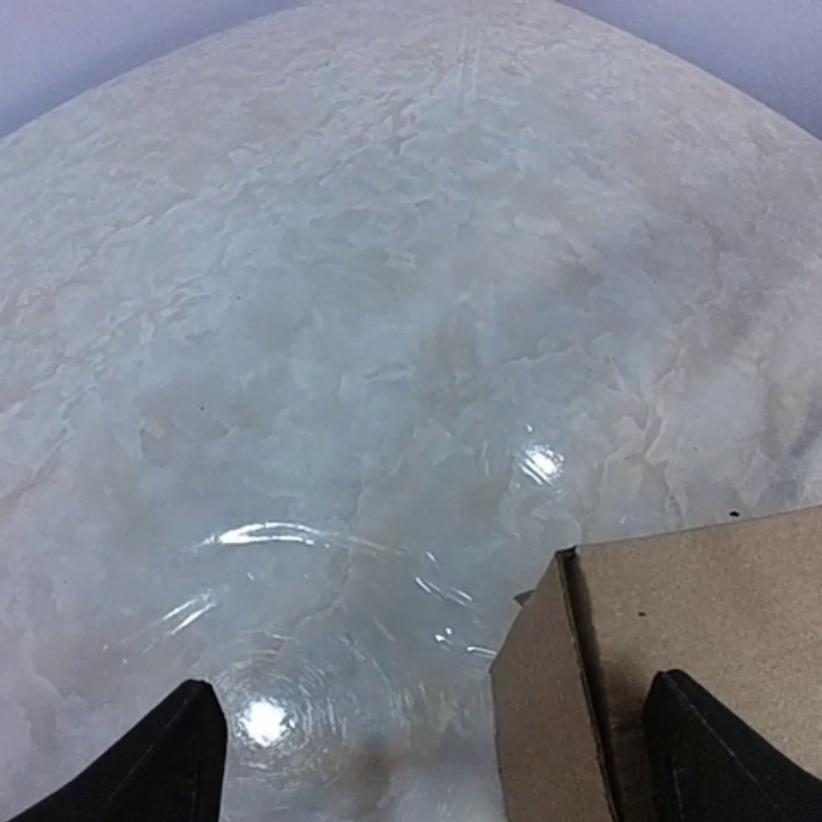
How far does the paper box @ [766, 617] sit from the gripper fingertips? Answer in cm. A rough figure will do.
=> About 7 centimeters.
